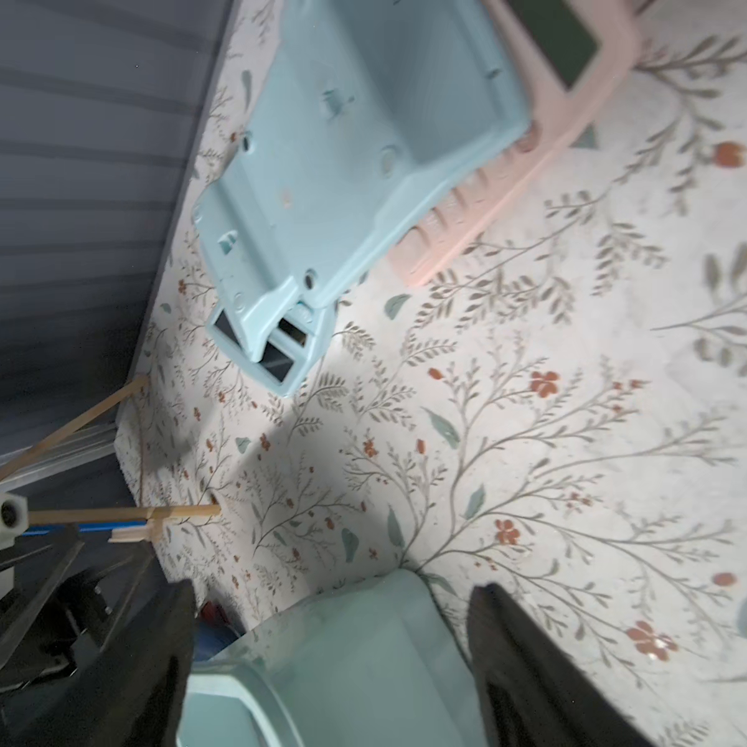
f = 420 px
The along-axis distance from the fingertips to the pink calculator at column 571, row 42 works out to 5 in.
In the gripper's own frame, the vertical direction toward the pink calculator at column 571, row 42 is up.
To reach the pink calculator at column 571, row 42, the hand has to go right.
